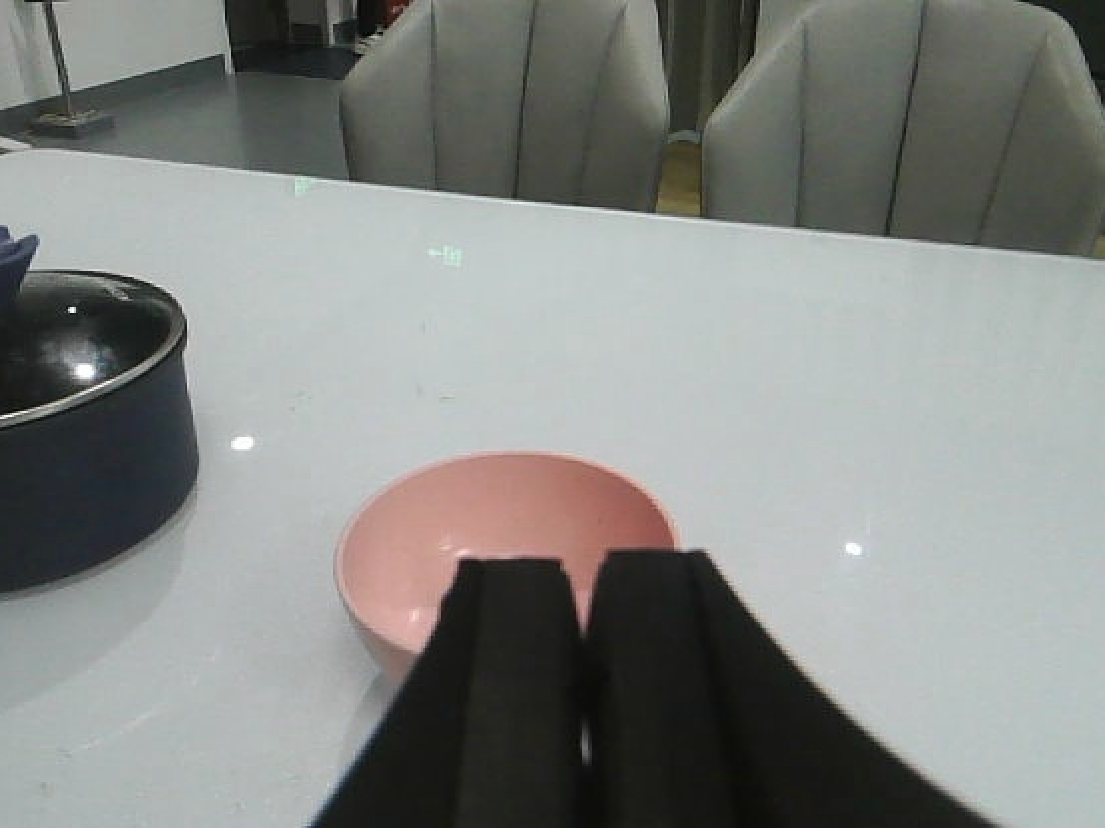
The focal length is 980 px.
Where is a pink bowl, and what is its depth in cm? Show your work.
Location: (489, 503)
Opposite edges: (343, 596), (646, 495)
Size in the image = √((646 - 343)² + (596 - 495)²) = 319 px
Real size ≈ 13.4 cm
Depth = focal length × real size / size in the image = 980 × 13.4 / 319 = 41.2 cm
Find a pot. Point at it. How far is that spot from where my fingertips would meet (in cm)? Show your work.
Where the fingertips would meet: at (585, 630), depth ≈ 11.7 cm
Pot: at (62, 447), depth ≈ 42.4 cm
Ahead = object depth - fingertip depth = 42.4 - 11.7 = 30.7 cm
Right of the fingertips ≈ -21.6 cm
Down from the fingertips ≈ 0.5 cm
Straight-line distance = √(ahead² + right² + down²) = √(30.7² + (-21.6)² + 0.5²) = 37.5 cm
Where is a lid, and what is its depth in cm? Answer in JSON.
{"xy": [76, 334], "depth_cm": 46.8}
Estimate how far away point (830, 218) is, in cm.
129.5
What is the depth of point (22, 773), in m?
0.357
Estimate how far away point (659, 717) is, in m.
0.082
